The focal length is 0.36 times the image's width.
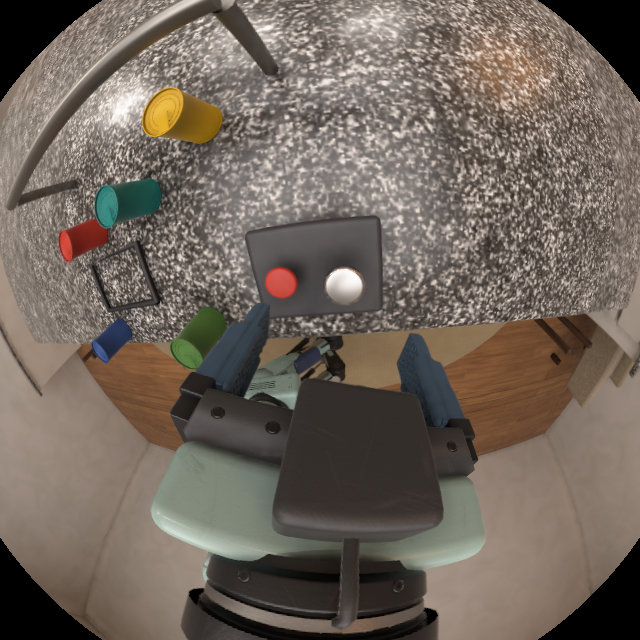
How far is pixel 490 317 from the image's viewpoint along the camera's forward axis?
318mm

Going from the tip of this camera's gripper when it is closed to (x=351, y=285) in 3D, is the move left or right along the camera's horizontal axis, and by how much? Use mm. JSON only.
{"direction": "right", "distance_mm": 20}

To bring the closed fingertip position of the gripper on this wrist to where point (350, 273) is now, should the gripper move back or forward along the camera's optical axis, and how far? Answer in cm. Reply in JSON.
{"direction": "forward", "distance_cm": 7.3}

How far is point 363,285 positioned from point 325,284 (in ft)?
0.129

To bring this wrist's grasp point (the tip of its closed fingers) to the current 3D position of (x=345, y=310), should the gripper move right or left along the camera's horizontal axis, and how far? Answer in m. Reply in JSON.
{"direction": "right", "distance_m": 0.022}

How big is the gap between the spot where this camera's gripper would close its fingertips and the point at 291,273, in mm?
132

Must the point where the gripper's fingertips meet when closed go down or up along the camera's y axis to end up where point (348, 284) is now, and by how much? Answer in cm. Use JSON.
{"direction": "up", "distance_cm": 4.7}

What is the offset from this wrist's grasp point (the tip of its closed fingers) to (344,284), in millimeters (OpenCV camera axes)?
(13, -47, 79)

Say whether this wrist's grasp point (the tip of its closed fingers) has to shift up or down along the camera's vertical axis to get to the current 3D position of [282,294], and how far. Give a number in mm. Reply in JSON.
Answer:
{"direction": "up", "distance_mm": 42}

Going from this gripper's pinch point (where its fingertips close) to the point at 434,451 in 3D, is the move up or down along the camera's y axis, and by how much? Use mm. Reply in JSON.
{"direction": "down", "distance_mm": 33}

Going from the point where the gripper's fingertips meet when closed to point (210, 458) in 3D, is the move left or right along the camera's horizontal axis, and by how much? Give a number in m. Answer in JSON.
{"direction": "left", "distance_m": 0.041}

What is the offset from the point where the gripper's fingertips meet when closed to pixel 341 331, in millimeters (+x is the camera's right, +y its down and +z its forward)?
(21, 7, 199)

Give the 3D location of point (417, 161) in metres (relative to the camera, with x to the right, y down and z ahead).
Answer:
(0.117, -0.190, 0.217)

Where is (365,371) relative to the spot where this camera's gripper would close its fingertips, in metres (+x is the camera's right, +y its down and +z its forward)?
(0.315, 0.359, 1.470)

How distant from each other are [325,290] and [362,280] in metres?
0.040

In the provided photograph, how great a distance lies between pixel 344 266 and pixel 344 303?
4.1 centimetres

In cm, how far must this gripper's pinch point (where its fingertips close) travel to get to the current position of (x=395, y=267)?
18.2

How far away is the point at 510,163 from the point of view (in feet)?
0.621

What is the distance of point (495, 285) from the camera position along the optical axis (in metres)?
0.288

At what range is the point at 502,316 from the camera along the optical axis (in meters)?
0.314
